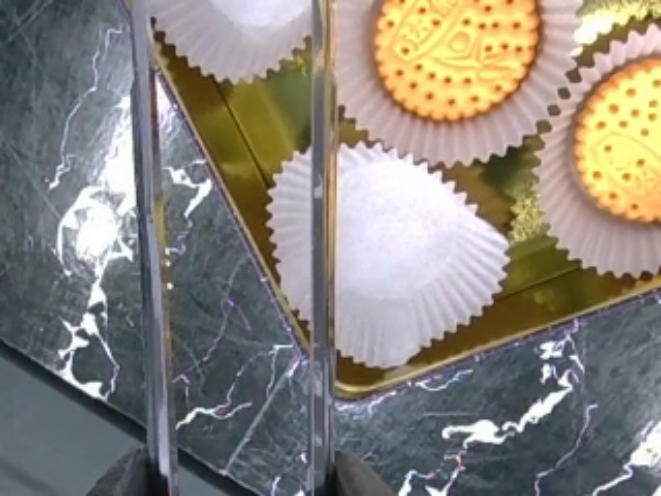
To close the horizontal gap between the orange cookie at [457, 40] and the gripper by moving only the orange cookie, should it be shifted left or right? left
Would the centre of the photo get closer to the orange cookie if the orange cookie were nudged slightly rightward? no
